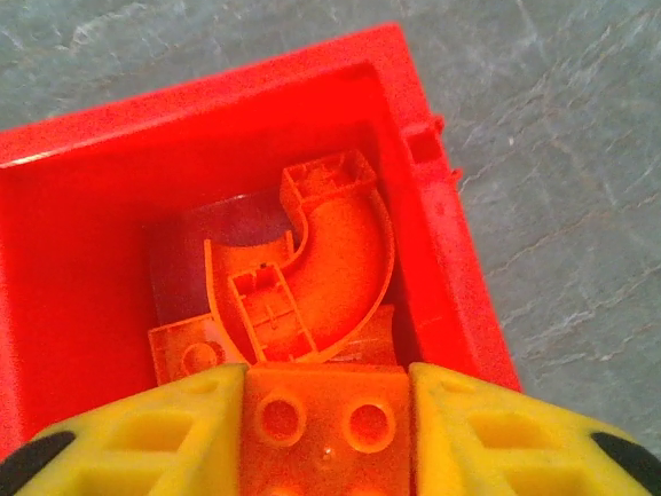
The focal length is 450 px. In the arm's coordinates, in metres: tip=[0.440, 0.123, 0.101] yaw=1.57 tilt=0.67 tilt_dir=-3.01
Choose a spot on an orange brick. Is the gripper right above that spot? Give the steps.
Orange brick: at (323, 422)
Going straight down, the gripper lands at: (331, 385)
Error right in the image: about 0.000 m
Error up in the image: about -0.005 m
Image right, in the arm's axes = (cos(yaw), sin(yaw)) = (cos(1.57), sin(1.57)) = (0.001, 1.000)
Image up, in the arm's axes = (-sin(yaw), cos(yaw)) = (-1.000, 0.001)
Move = error right * image right + error up * image up = 0.000 * (0.001, 1.000) + (-0.005) * (-1.000, 0.001) = (0.005, 0.000) m
Target = tip + move = (0.440, 0.123) + (0.005, 0.000) = (0.445, 0.123) m
Distance to move = sqrt(0.005^2 + 0.000^2) = 0.005 m
Lined up (within 0.02 m)? 0.005 < 0.02, so yes
